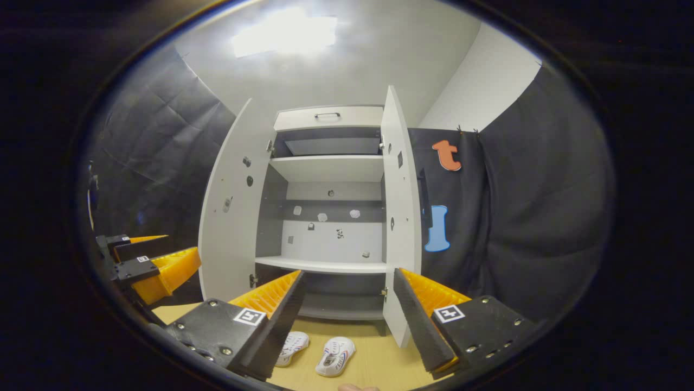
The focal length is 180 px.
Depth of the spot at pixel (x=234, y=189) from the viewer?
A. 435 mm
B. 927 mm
A.
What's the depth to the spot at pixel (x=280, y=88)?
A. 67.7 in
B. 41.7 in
A.
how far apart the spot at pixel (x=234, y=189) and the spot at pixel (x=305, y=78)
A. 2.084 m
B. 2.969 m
A.
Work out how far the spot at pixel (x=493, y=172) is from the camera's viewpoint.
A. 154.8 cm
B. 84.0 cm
B.
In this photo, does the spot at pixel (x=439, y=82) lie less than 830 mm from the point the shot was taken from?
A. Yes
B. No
B.
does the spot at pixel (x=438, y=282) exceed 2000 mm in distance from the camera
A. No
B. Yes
A.
